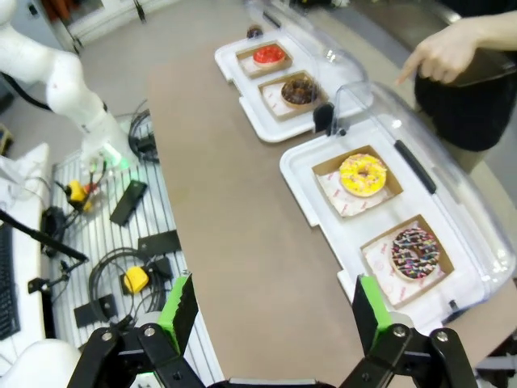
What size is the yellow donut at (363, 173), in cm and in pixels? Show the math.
Real size ≈ 9.1 cm
Edge pixels: (346, 158), (378, 190)
Size in pixels = sqrt((378 - 346)^2 + (190 - 158)^2) = 45 px
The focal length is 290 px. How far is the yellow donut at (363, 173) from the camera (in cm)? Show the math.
Depth = focal length * real size / size in pixels = 290 * 9.1 / 45 = 58.6 cm
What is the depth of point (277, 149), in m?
0.656
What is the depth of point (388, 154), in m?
0.596
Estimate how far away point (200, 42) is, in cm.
249.3
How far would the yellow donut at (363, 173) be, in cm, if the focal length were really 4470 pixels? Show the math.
Depth = focal length * real size / size in pixels = 4470 * 9.1 / 45 = 903.9 cm
